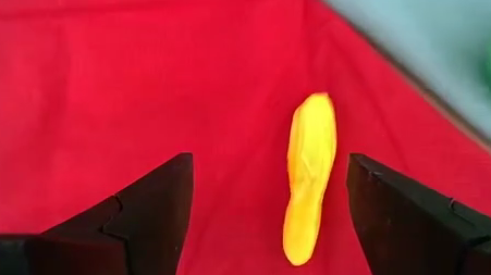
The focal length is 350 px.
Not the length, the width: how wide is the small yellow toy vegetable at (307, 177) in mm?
Around 15 mm, I'd say.

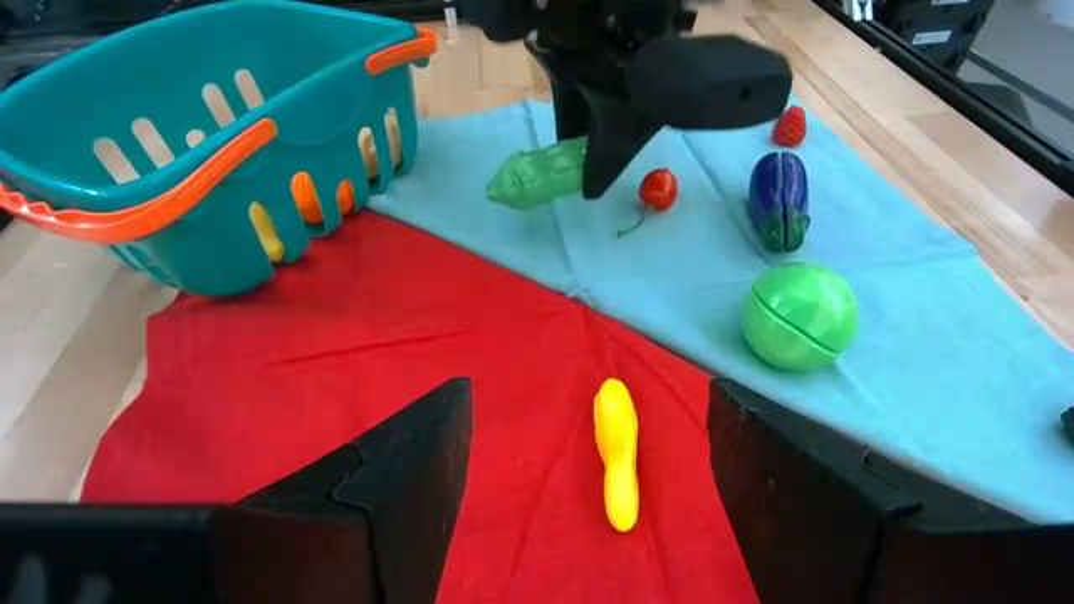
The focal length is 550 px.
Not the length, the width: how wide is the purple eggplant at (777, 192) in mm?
Around 34 mm, I'd say.

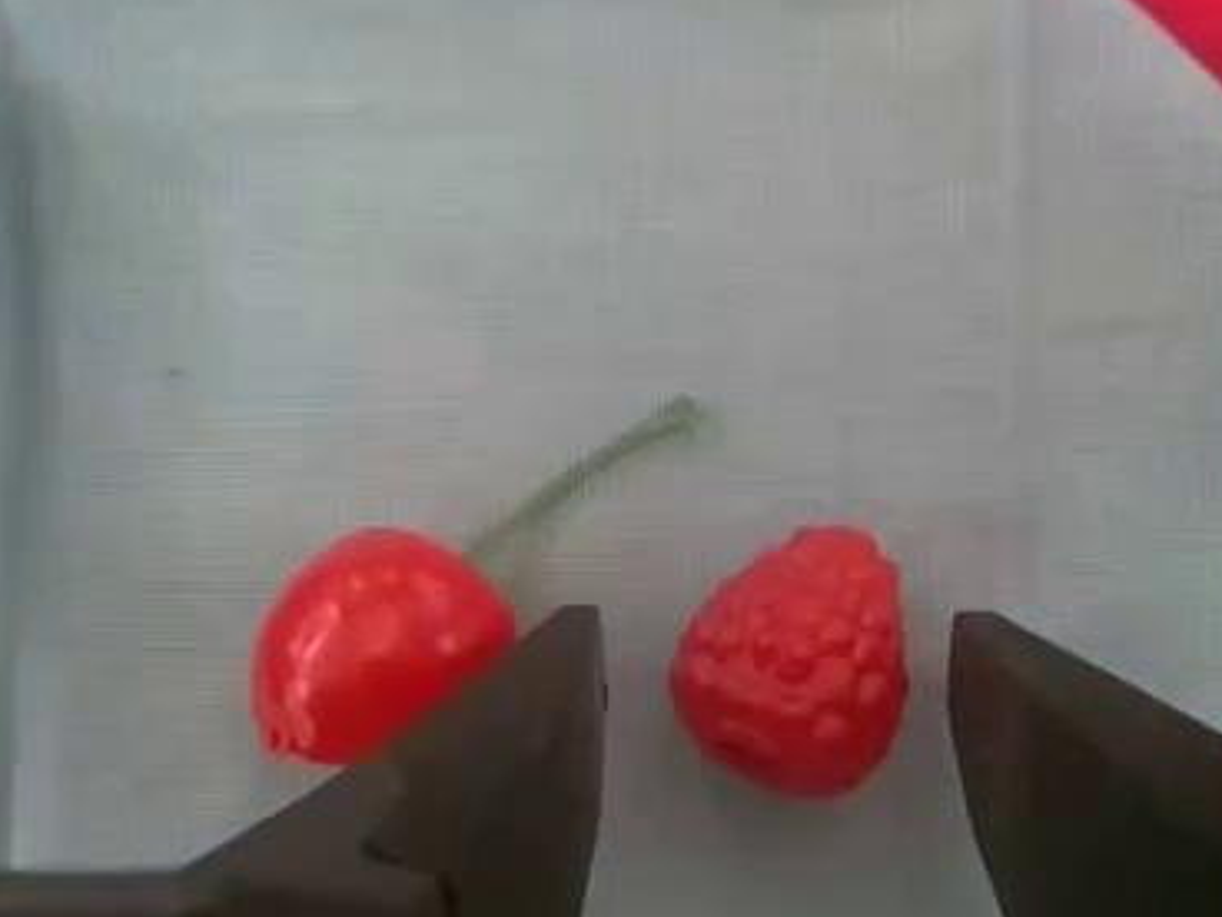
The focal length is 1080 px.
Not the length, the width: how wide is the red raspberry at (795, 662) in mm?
Around 21 mm, I'd say.

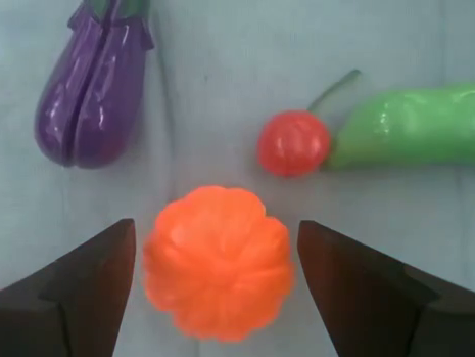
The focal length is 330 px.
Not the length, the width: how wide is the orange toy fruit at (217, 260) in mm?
Around 49 mm, I'd say.

